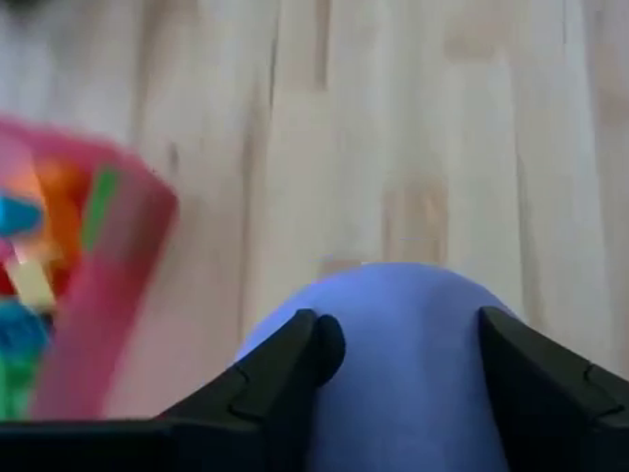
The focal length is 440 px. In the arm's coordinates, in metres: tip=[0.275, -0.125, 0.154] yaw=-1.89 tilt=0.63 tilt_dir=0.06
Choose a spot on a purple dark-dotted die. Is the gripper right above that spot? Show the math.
Purple dark-dotted die: at (395, 408)
Going straight down, the gripper lands at: (399, 326)
Offset right in the picture ≈ 0.002 m
Offset up in the picture ≈ -0.017 m
Picture right, in the arm's axes = (cos(yaw), sin(yaw)) = (cos(-1.89), sin(-1.89)) = (-0.314, -0.949)
Picture up, in the arm's axes = (-sin(yaw), cos(yaw)) = (0.949, -0.314)
Move = offset right × picture right + offset up × picture up = 0.002 × (-0.314, -0.949) + (-0.017) × (0.949, -0.314) = (-0.017, 0.003) m
New position = tip + move = (0.275, -0.125) + (-0.017, 0.003) = (0.258, -0.122) m
Distance to move = √((-0.017)² + 0.003²) = 0.017 m
Lined up (within 0.02 m)? 0.017 < 0.02, so yes
